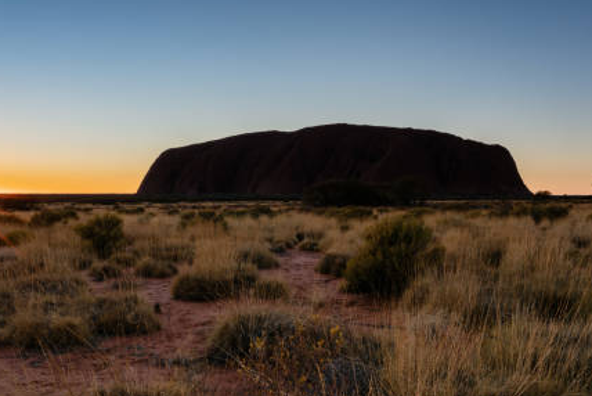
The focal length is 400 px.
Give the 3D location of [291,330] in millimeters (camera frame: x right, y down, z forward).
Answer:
(-56, 1349, 3956)

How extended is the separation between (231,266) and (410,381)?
5205 mm

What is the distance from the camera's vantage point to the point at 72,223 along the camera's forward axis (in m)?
15.8

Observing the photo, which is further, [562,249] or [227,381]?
[562,249]

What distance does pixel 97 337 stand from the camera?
433 centimetres

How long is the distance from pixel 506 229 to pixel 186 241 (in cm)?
961

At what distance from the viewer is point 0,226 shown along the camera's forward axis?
46.3 ft

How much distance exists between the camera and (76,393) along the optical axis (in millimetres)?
2710

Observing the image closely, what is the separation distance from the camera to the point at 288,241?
521 inches

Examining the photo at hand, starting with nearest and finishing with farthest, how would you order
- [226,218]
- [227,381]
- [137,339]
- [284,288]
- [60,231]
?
[227,381] → [137,339] → [284,288] → [60,231] → [226,218]

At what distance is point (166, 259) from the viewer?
9.51 meters

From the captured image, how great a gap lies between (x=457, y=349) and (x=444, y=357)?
0.33 ft

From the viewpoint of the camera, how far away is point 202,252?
8.50 meters

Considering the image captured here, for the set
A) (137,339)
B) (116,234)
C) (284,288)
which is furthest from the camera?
(116,234)

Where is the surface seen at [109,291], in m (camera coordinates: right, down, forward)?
(-3.07, 1.55, 6.23)

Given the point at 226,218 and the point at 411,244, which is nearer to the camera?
the point at 411,244

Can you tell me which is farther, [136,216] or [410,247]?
[136,216]

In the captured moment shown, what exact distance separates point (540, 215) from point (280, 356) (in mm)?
20795

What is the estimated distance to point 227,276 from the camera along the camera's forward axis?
21.9 feet

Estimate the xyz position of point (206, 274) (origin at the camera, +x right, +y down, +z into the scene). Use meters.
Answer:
(-1.57, 1.36, 6.77)

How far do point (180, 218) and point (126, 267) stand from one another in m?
11.2

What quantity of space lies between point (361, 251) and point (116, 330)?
13.7ft

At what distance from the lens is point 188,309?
579 cm
